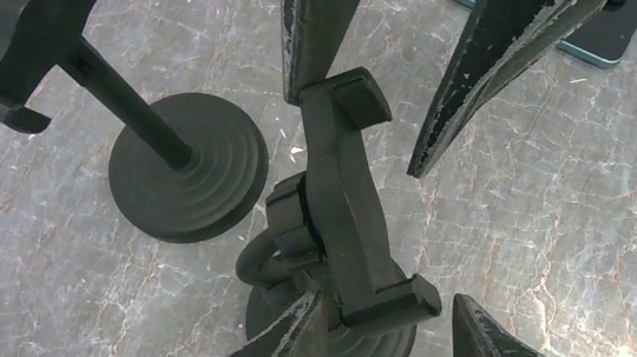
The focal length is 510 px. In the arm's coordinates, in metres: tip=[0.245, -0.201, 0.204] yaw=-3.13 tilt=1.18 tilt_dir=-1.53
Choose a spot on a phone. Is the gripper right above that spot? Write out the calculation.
Phone: pixel (598, 41)
Going straight down, the gripper lands at: (389, 306)
Offset right in the image ~ 0.146 m
Offset up in the image ~ 0.230 m
Image right, in the arm's axes = (cos(yaw), sin(yaw)) = (cos(-3.13), sin(-3.13)) = (-1.000, -0.012)
Image up, in the arm's axes = (-sin(yaw), cos(yaw)) = (0.012, -1.000)
Move = offset right * image right + offset up * image up = 0.146 * (-1.000, -0.012) + 0.230 * (0.012, -1.000) = (-0.143, -0.232) m
New position = tip + move = (0.245, -0.201) + (-0.143, -0.232) = (0.102, -0.433) m
Length of the move = sqrt((-0.143)**2 + (-0.232)**2) = 0.273 m
Lined up (within 0.02 m)? 0.273 >= 0.02, so no
